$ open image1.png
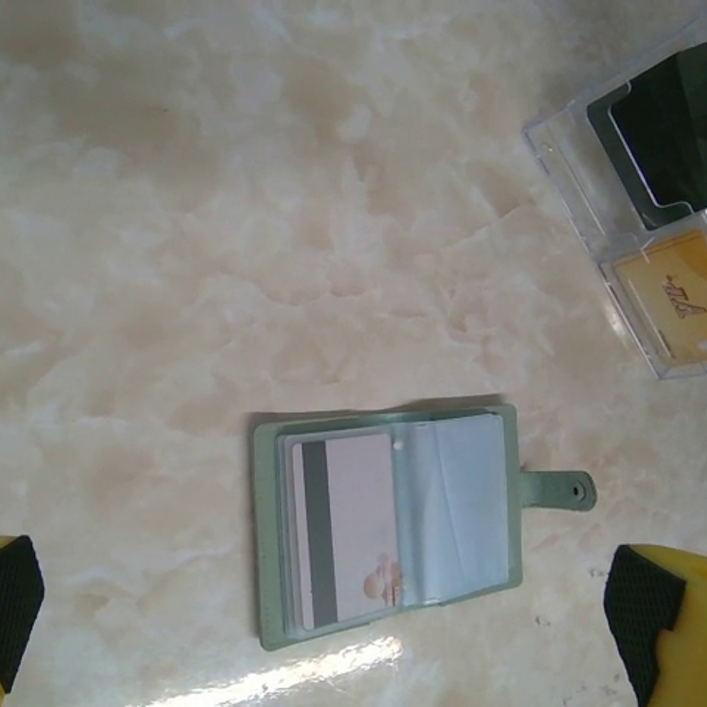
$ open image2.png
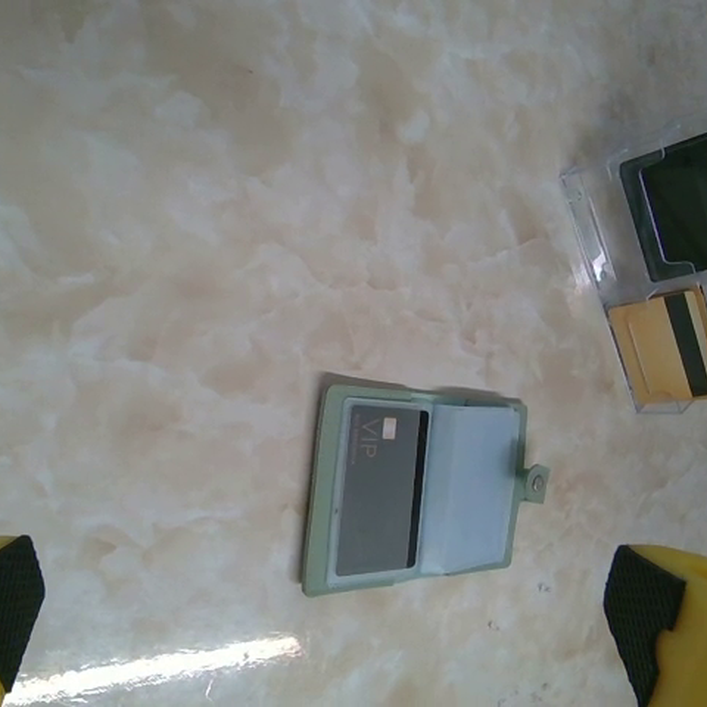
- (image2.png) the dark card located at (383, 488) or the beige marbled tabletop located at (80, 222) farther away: The dark card.
